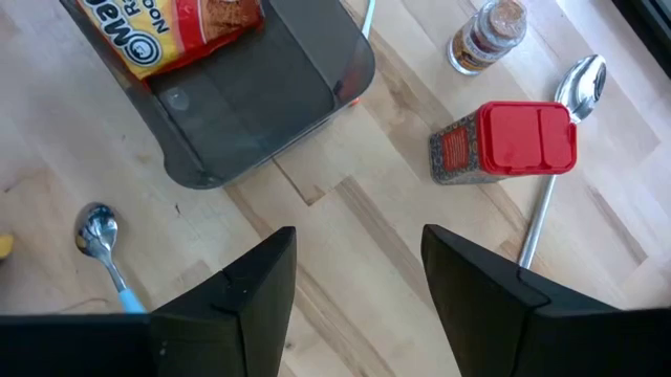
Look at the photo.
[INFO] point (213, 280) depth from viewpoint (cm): 7.0
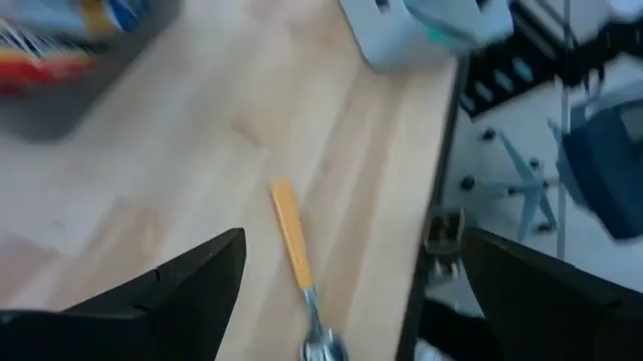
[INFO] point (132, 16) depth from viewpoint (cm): 19.5
